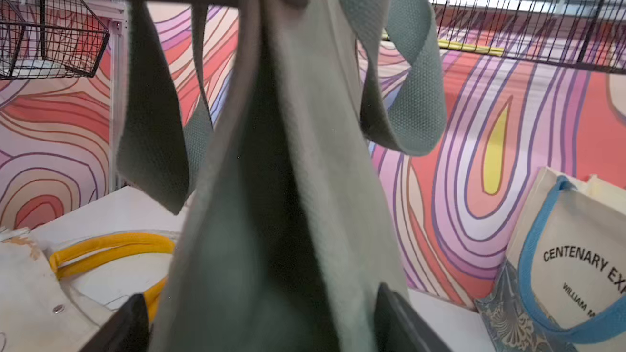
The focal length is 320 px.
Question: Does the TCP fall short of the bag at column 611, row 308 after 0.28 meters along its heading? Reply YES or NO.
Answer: NO

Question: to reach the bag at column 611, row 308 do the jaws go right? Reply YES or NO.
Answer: YES

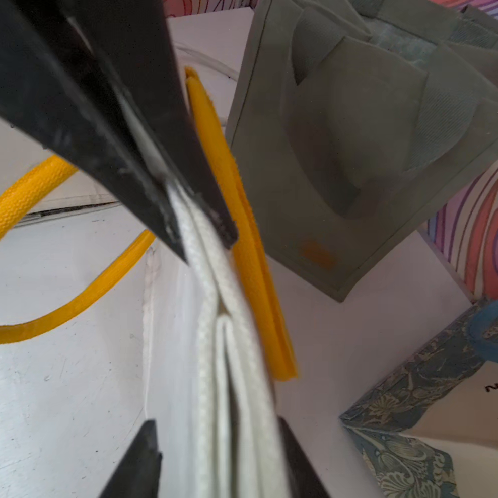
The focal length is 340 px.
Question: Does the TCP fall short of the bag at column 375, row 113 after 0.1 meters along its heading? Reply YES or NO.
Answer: YES

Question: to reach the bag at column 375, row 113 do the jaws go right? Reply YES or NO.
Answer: YES

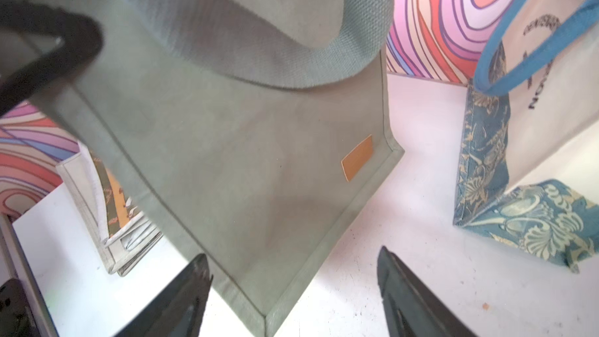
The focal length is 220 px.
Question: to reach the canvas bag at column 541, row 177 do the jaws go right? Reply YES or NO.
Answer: YES

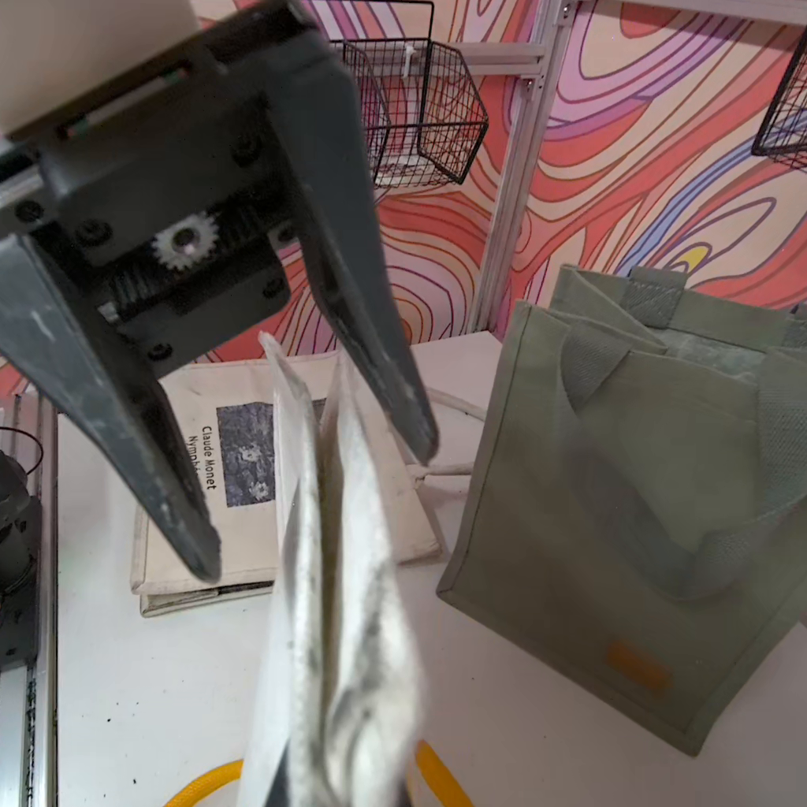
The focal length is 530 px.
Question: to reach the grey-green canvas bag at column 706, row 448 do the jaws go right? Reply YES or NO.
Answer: YES

